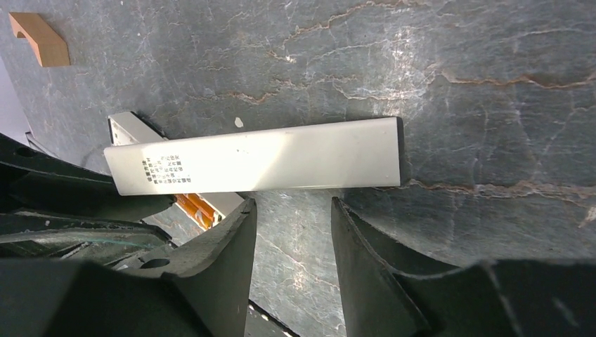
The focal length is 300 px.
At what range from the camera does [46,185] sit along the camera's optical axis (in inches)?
6.37

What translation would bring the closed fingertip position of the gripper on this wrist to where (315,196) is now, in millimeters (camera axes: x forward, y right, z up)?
(11, 11, 3)

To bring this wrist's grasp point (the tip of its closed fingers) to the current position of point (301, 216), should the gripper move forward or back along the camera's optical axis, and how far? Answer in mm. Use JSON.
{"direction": "forward", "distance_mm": 24}

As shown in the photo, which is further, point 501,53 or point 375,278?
point 501,53

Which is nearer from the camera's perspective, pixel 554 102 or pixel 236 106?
pixel 554 102

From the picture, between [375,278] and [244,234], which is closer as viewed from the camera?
[375,278]

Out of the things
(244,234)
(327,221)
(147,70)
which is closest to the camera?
(244,234)

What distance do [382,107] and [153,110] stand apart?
0.636 feet

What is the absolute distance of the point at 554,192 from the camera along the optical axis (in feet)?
0.310

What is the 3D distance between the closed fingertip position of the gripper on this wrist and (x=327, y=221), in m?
0.024

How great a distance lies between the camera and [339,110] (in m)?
0.133

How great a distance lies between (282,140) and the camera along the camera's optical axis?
131 mm

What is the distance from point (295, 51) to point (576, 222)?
0.394ft

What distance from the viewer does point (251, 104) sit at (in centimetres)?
16.8

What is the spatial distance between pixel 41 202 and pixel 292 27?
0.165 metres

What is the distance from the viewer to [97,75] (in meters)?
0.291

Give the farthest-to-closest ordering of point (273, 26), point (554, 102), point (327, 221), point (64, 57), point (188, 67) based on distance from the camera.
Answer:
point (64, 57)
point (188, 67)
point (327, 221)
point (273, 26)
point (554, 102)

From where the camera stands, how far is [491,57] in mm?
93

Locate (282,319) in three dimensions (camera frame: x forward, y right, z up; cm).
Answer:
(22.6, -1.1, -11.3)

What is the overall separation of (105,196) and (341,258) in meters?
0.141

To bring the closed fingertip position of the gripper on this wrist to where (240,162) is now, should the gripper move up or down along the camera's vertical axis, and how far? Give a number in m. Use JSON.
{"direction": "up", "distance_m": 0.020}

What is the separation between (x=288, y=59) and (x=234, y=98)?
0.048 meters

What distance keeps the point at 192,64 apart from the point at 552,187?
0.188 metres

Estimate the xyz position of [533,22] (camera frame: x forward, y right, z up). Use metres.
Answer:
(0.084, 0.066, 0.041)

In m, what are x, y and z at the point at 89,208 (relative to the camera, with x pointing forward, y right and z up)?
(0.175, -0.120, -0.023)

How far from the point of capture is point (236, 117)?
7.08 inches

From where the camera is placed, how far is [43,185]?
0.529 feet
